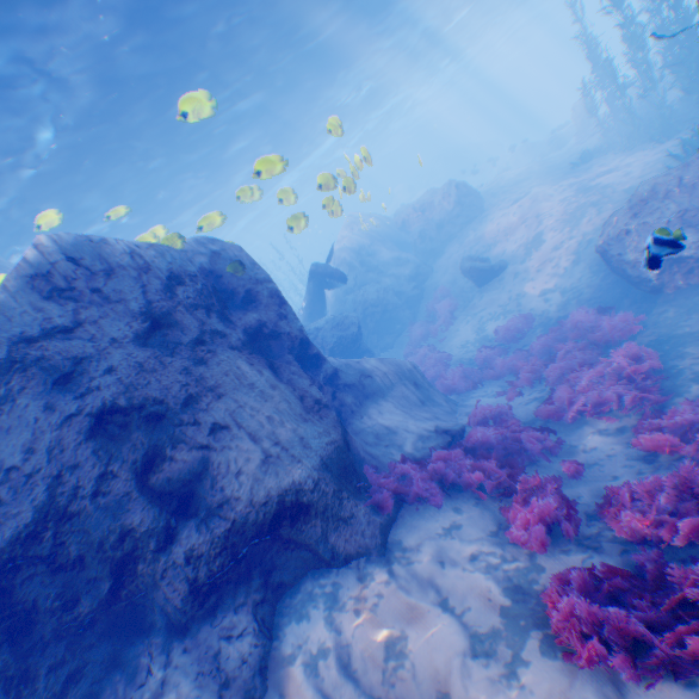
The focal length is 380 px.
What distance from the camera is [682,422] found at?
19.9 feet

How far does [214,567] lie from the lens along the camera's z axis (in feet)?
17.3

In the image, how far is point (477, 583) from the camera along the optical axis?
16.1 ft

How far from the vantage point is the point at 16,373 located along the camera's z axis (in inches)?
195

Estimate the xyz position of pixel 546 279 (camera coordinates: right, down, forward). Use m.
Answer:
(7.61, -2.68, 14.93)

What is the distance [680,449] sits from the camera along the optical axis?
5696 millimetres

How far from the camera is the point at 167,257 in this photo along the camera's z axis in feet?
21.9

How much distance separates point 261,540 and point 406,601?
230 cm

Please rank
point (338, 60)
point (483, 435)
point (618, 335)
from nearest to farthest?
point (483, 435), point (618, 335), point (338, 60)

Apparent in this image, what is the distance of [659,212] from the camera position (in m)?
10.3

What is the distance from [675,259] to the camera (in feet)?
32.5

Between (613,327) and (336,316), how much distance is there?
9.97 m

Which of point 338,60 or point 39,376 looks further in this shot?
point 338,60

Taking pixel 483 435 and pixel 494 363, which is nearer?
pixel 483 435

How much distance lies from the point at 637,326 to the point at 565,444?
13.4ft

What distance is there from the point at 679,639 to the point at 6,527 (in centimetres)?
702

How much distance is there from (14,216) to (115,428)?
16.0 meters

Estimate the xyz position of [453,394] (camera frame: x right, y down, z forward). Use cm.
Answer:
(355, 154, 1305)

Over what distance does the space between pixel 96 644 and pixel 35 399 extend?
3.46 m

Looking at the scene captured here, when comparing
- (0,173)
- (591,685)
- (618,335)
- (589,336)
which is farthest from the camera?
(0,173)

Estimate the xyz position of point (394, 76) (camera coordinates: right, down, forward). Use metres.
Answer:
(3.74, -22.92, 32.76)

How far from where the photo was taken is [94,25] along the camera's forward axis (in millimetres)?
10398

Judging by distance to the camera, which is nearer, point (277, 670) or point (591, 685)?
point (591, 685)
